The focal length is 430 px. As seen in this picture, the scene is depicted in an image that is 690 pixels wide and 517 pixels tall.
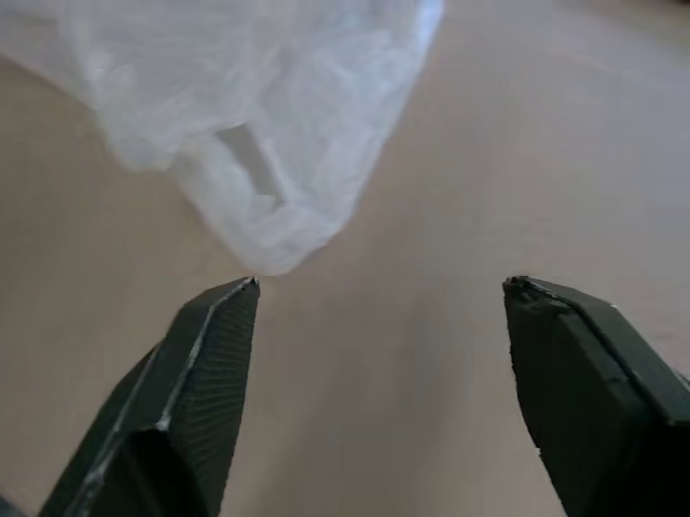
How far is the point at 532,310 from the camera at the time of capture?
3.35 inches

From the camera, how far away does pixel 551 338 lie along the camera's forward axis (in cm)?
7.6

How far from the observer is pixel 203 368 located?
6.7 centimetres

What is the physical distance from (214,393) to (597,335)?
0.063 meters

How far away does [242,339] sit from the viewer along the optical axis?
0.088 metres

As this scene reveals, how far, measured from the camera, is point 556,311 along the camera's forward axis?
0.250ft

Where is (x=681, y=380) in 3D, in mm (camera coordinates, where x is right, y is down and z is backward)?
(49, 17, -60)

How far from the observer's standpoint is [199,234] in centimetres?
20.8

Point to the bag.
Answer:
(268, 161)

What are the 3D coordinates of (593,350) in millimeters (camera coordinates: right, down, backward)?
(40, 14, -66)

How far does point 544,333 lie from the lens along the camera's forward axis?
78 mm

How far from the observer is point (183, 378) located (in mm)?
62
